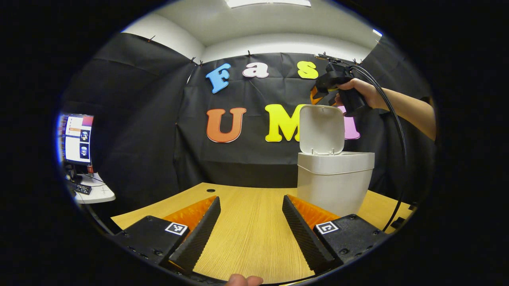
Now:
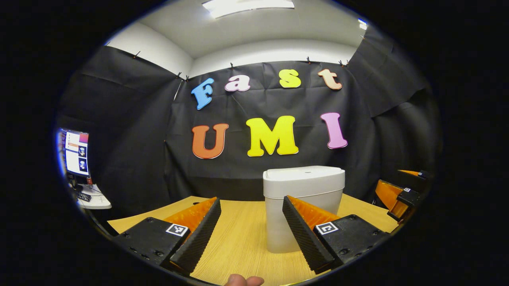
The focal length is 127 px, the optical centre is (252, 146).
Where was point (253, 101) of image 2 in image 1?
[271, 88]
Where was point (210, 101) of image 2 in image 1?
[227, 86]
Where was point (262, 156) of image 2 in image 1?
[280, 141]
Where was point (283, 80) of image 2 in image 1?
[301, 70]
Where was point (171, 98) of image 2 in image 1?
[184, 82]
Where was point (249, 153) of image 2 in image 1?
[267, 138]
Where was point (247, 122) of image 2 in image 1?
[266, 107]
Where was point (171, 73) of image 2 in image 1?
[185, 57]
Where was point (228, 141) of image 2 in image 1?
[246, 125]
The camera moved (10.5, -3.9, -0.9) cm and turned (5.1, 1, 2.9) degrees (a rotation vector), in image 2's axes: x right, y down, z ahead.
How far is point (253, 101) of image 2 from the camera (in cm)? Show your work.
Match in image 1: (271, 88)
Lens distortion: too large to triangulate
Depth by eye: about 90.6 cm
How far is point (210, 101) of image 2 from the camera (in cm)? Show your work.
Match in image 1: (227, 86)
Lens distortion: too large to triangulate
Depth by eye: about 96.2 cm
